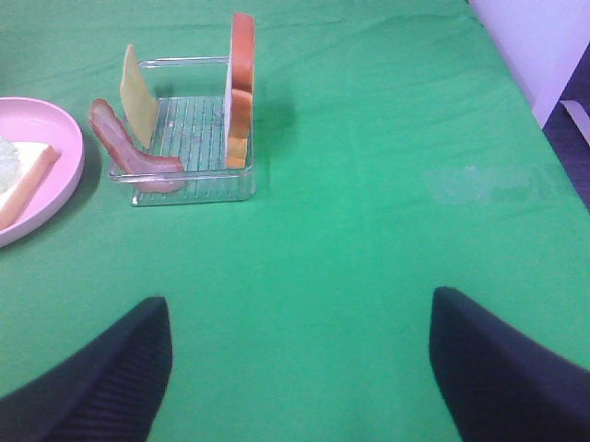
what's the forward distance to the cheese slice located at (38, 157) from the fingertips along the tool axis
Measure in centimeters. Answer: 36.5 cm
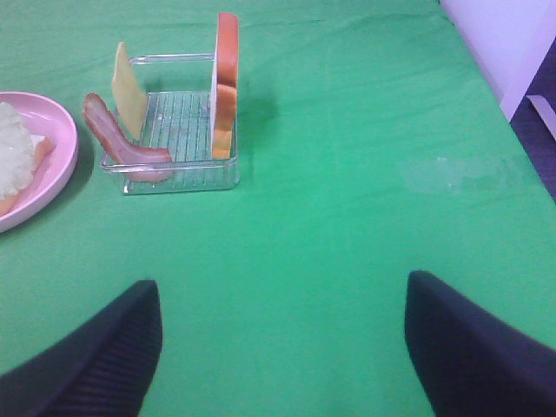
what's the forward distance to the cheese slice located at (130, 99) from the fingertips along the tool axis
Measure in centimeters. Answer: 41.4 cm
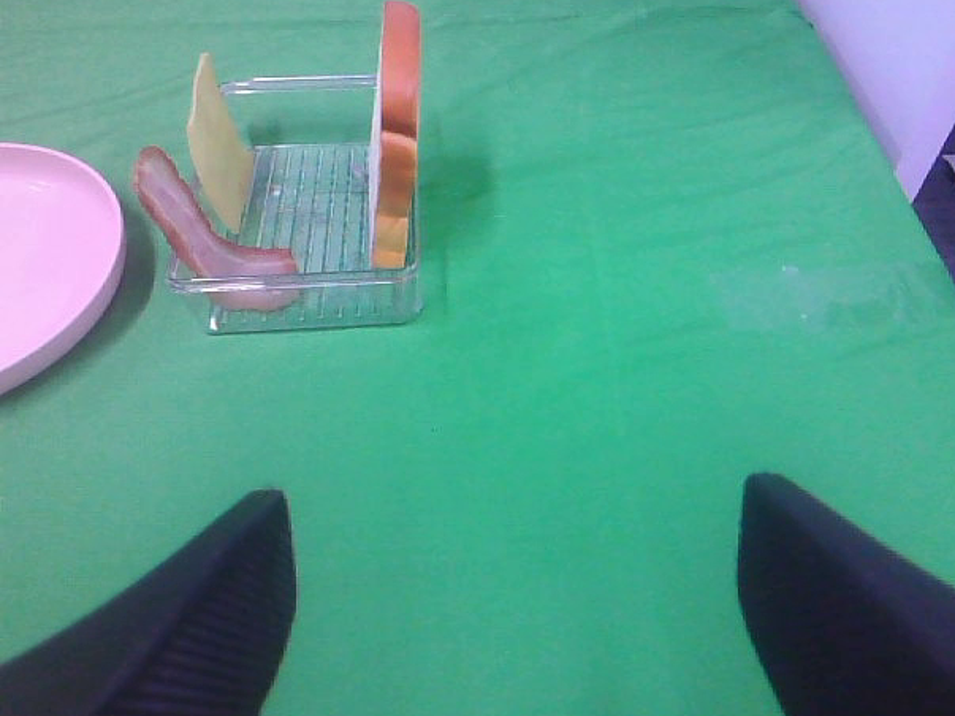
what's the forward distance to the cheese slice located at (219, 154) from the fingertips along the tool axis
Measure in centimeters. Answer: 40.9 cm
